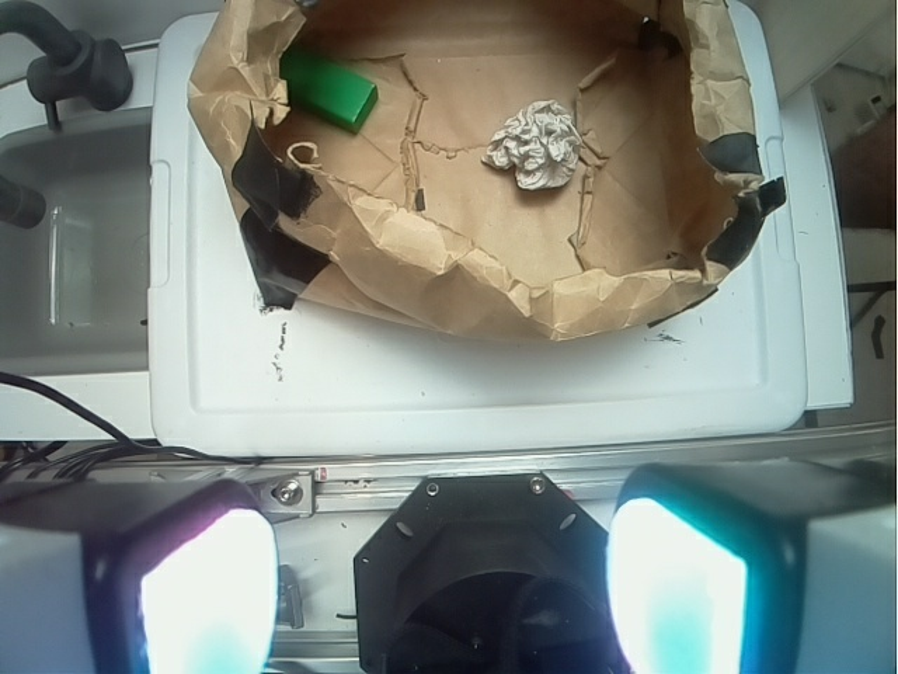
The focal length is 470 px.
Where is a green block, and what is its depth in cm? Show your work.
Position in the image: (330, 87)
Edges: (314, 115), (337, 61)
Size in the image = √((337 − 314)² + (115 − 61)²) = 59 px
Real size ≈ 3.4 cm
Distance from the camera = focal length × real size ÷ size in the image = 470 × 3.4 ÷ 59 = 27.1 cm
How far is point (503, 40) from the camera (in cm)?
27.0
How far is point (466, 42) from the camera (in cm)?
27.1
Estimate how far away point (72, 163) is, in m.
0.286
